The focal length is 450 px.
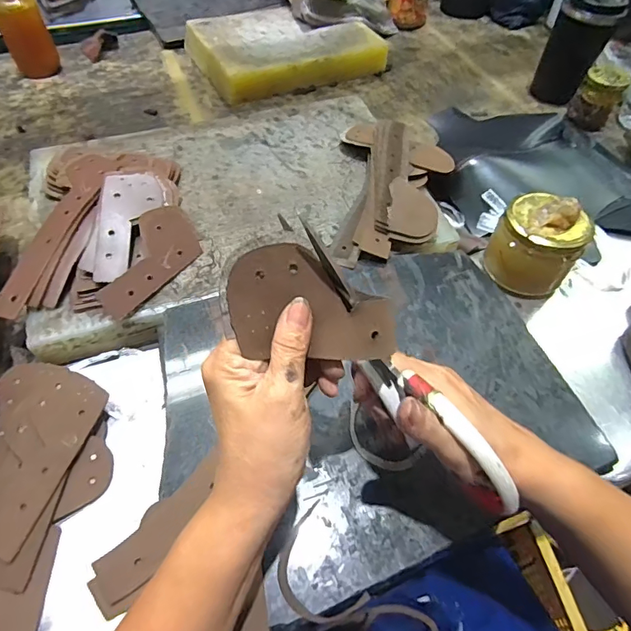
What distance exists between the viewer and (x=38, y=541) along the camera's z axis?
0.343m

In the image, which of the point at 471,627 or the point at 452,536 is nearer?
the point at 452,536

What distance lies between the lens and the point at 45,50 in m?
0.713

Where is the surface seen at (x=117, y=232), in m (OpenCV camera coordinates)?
(-0.194, -0.081, 0.431)

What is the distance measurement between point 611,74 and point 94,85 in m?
0.806

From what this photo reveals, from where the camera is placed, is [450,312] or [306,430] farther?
[450,312]

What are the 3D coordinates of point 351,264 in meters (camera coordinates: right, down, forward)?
(0.036, -0.053, 0.455)

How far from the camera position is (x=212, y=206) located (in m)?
0.514

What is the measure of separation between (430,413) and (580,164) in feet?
1.741

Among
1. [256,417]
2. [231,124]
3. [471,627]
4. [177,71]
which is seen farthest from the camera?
[177,71]

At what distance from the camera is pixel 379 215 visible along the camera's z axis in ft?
1.557

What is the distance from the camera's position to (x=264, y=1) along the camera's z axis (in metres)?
0.885

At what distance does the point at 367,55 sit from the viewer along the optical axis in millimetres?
748

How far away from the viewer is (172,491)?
34.2 cm

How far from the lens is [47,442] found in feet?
1.208

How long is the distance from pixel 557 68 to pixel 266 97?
1.553 ft

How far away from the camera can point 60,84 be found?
730 mm

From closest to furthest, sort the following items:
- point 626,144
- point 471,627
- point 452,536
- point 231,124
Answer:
point 452,536 < point 471,627 < point 231,124 < point 626,144

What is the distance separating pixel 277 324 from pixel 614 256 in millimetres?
474

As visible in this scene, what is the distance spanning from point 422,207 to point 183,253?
25.9 cm

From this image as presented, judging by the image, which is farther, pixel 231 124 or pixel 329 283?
pixel 231 124

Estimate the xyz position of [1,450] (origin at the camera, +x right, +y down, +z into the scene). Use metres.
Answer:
(-0.257, 0.110, 0.364)

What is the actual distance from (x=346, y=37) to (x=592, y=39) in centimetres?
38.4
